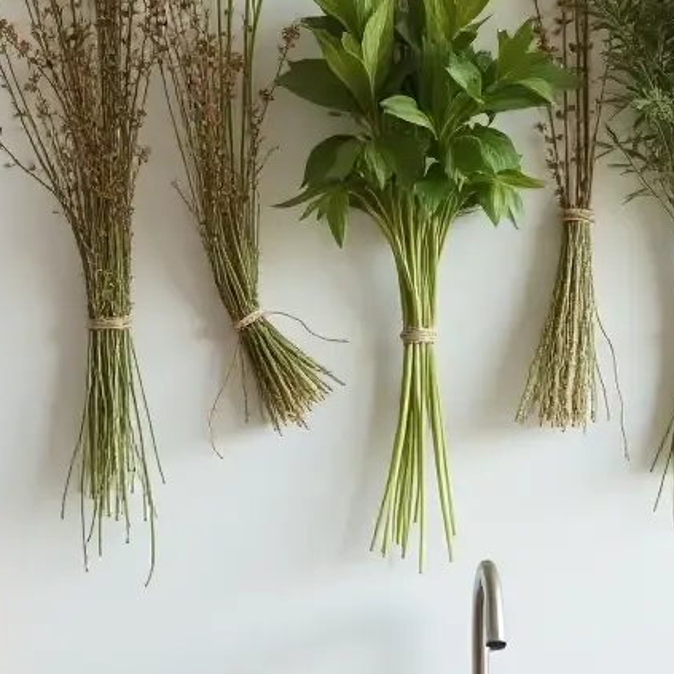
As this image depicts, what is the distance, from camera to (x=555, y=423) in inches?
99.2

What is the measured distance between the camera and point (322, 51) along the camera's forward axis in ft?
8.22

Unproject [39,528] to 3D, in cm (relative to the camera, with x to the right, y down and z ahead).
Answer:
(-40, 26, 256)

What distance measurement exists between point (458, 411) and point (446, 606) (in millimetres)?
259

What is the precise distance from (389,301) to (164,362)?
1.02ft

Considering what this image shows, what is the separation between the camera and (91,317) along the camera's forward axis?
2522 millimetres

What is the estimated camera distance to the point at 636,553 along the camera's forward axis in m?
2.55

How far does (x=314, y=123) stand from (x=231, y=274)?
0.24 metres

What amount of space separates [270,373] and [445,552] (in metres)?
0.33

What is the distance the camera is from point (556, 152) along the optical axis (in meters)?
2.55

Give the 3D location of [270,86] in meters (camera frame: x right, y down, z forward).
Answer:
(-0.09, -0.33, 2.55)

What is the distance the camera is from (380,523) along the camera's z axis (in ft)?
8.33

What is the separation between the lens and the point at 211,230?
8.27 feet

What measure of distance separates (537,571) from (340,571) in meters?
0.26

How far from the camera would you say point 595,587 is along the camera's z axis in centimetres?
255

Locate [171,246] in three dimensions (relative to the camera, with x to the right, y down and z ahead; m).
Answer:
(-0.22, -0.12, 2.56)

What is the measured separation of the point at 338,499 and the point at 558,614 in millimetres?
331

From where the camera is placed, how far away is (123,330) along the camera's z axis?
2524 mm
